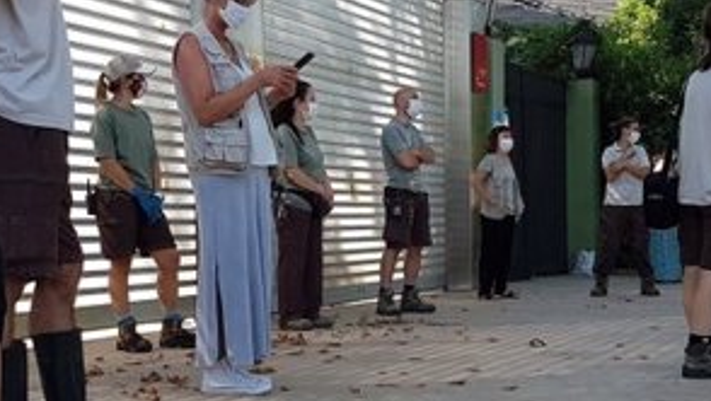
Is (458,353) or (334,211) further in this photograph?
(334,211)

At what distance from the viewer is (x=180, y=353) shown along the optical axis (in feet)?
26.0

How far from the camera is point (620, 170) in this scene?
1265cm

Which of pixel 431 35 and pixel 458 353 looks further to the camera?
pixel 431 35

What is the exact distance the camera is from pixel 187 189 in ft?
33.1

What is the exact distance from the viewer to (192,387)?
629cm

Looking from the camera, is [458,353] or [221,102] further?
[458,353]

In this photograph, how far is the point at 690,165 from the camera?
21.7 feet

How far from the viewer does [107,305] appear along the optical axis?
9040mm

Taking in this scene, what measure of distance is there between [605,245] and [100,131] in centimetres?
613

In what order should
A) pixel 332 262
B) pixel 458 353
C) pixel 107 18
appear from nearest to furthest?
pixel 458 353 → pixel 107 18 → pixel 332 262

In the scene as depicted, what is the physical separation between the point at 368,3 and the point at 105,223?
5.84 meters

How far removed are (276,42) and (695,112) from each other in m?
5.16

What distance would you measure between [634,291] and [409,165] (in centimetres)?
410

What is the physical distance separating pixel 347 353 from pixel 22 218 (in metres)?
4.27

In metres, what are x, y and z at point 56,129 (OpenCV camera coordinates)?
(-0.86, -0.20, 3.85)

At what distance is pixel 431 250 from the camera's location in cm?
1429

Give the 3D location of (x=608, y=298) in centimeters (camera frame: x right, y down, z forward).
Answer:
(234, 91, 1235)

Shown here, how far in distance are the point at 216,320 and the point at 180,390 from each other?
0.59 m

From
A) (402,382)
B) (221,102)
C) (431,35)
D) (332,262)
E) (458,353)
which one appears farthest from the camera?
(431,35)

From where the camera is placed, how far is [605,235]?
41.3 feet

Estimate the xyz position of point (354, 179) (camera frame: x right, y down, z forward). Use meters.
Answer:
(-0.01, -0.19, 12.68)

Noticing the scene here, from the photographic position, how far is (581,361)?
7278 millimetres
